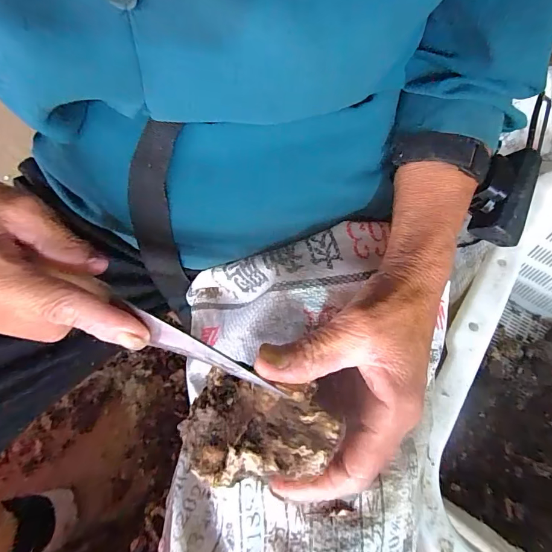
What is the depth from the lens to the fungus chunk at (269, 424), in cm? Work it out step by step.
Edge pixels: (181, 427), (342, 427)
Actual size across the view ≈ 8.1 cm
Size in pixels = 342 − 181 = 161 px
Focal length ≈ 370 px
Distance = focal length × actual size ÷ size in pixels = 370 × 8.1 ÷ 161 = 18.6 cm
